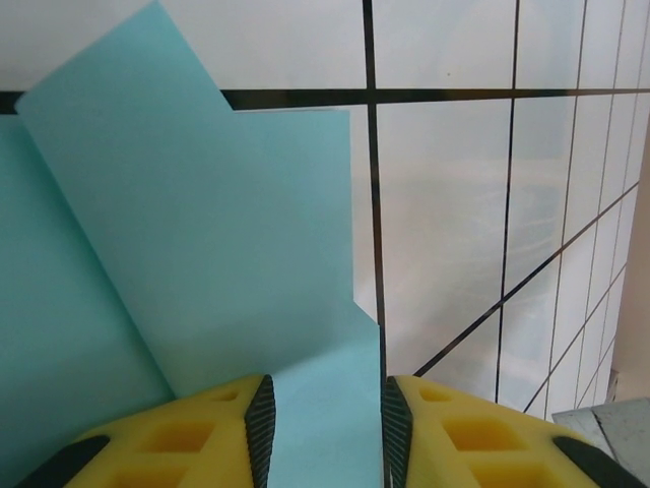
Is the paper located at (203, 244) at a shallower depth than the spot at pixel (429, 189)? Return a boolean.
true
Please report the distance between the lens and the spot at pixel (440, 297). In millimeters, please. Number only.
156
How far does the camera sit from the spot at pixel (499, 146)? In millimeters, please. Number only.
174
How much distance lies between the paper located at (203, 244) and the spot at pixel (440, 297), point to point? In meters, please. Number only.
0.105
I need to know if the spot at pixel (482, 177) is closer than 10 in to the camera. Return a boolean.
true
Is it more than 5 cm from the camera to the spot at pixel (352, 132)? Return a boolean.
true
